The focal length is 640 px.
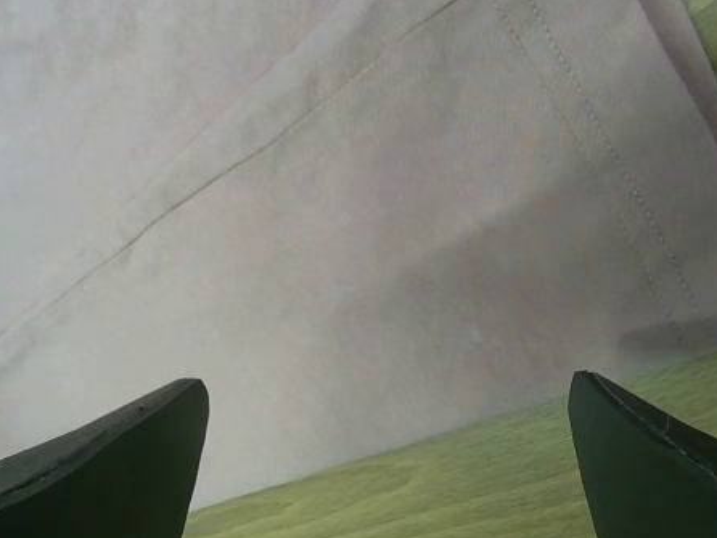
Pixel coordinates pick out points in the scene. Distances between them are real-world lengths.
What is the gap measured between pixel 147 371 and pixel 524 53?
0.20 m

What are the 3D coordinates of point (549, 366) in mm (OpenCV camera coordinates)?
(54, 28, 175)

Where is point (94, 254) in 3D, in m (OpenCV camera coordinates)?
(-0.103, -0.005, 0.257)

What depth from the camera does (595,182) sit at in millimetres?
151

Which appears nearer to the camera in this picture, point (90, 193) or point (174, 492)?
point (174, 492)

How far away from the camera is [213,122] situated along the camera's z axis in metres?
0.20

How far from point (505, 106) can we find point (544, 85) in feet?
0.04

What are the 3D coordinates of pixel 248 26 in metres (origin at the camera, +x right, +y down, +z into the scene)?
(-0.031, -0.068, 0.186)

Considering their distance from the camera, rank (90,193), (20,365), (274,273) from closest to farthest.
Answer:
(274,273), (90,193), (20,365)

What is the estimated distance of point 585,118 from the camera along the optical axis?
0.15 m

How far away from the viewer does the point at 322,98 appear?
0.18 meters

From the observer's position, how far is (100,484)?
0.10m

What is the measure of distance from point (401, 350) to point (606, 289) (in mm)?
67

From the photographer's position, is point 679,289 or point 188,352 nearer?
point 679,289

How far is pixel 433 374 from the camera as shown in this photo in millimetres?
196

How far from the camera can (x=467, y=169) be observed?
167 millimetres

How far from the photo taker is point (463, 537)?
215 millimetres

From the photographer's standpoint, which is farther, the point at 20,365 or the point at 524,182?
the point at 20,365

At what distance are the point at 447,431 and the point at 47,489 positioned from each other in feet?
0.45

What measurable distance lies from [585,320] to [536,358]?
1.9cm

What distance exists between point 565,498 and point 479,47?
134 millimetres

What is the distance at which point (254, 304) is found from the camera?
224 millimetres

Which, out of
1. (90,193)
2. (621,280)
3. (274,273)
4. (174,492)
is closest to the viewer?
(174,492)
